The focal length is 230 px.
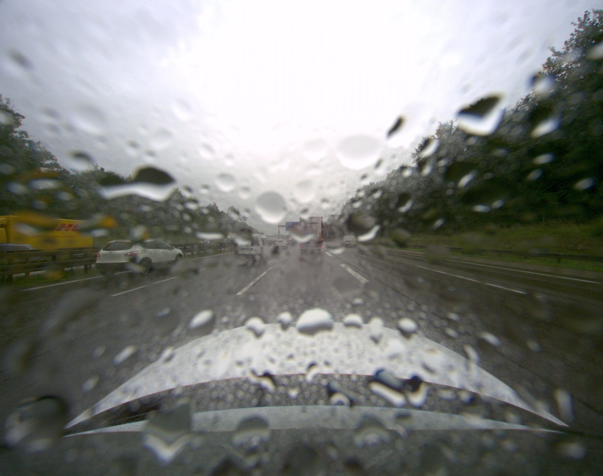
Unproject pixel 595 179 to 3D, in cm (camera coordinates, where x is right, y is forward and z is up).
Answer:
(2177, 1695, 428)

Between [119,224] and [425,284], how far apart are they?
70.1 meters

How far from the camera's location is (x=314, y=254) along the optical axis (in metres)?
25.3

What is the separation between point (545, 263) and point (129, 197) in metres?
83.3

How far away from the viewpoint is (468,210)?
96.4 ft

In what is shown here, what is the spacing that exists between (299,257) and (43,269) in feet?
62.5

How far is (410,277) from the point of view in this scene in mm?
8714

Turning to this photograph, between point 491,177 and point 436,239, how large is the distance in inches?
353

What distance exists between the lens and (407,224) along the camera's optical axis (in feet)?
185

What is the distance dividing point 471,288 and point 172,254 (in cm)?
1309

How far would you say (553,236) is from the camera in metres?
15.3

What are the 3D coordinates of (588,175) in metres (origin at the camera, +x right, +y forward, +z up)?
(20.89, 16.65, 4.48)

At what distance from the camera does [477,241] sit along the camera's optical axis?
2133 centimetres

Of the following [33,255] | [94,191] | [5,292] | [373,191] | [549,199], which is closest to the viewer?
[5,292]

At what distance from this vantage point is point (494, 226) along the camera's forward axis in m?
25.5

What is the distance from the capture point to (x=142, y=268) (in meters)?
9.76

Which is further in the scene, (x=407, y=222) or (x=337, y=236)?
(x=407, y=222)

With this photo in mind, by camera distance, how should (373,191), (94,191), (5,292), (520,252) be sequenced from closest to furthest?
(5,292) → (520,252) → (94,191) → (373,191)

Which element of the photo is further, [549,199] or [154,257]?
[549,199]

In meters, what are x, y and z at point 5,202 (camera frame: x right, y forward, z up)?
(-50.50, 37.98, 5.66)

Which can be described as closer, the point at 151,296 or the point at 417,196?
the point at 151,296

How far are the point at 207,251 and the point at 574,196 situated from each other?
32.8 metres

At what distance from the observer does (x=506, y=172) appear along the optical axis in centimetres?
2468
